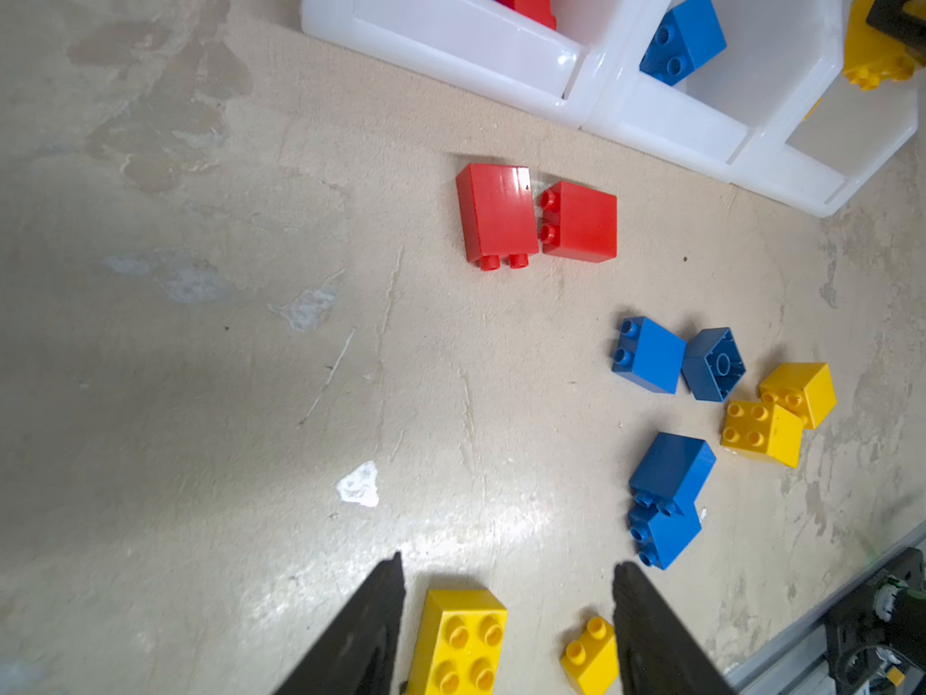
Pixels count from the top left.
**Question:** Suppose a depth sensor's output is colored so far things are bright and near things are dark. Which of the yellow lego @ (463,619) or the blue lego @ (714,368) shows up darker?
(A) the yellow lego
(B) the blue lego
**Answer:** A

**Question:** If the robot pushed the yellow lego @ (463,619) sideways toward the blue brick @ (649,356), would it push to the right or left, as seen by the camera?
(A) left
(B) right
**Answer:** B

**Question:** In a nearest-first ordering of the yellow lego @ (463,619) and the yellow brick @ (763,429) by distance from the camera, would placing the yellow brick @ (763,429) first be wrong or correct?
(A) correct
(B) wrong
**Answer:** B

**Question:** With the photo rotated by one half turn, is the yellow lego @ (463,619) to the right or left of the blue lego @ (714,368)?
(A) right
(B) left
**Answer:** A

